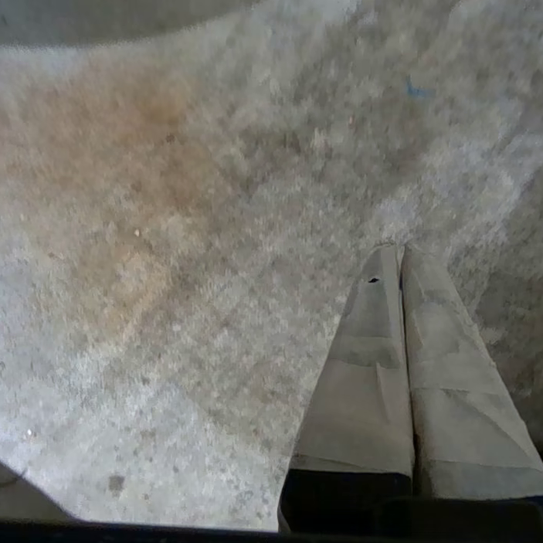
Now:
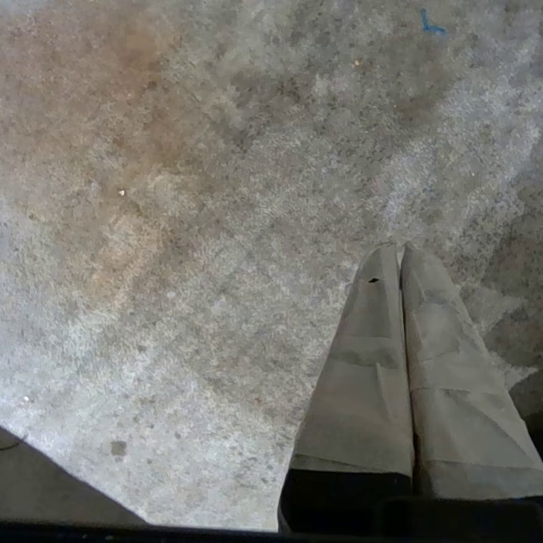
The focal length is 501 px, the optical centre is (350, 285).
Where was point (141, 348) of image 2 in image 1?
[145, 381]
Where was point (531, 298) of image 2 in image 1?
[512, 330]
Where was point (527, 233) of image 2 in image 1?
[504, 269]
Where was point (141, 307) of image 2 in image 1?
[148, 341]
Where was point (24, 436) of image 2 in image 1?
[23, 472]
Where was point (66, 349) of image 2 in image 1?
[72, 382]
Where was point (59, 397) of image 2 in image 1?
[62, 430]
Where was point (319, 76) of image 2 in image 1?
[317, 131]
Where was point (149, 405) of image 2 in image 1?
[149, 437]
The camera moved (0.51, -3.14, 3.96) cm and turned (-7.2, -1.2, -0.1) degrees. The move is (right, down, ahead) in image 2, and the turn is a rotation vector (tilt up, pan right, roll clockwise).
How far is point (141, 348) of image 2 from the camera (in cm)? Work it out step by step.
Same point in image 1: (145, 381)
Lens distortion: small
Without the rotation = (145, 381) rotated by (7.2, 1.2, 0.1) degrees = (160, 316)
Shift in y = 316 − 348 = -32 px
Pixels from centre = 316 − 285 = 31 px
Depth = (focal length × move down − pixels from centre × move ahead) / shift = (501 × (-3.14) − 31 × 3.96) / (-32) = (-1573.14 − 122.76) / (-32) = -1695.9 / (-32) = 53.0 cm
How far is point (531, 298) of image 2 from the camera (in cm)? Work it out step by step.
Same point in image 1: (512, 330)
Lens distortion: small
Without the rotation = (512, 330) rotated by (7.2, 1.2, 0.1) degrees = (523, 267)
Shift in y = 267 − 298 = -31 px
Pixels from centre = 267 − 285 = -18 px
Depth = (focal length × move down − pixels from centre × move ahead) / shift = (501 × (-3.14) − (-18) × 3.96) / (-31) = (-1573.14 − (-71.28)) / (-31) = -1501.86 / (-31) = 48.4 cm
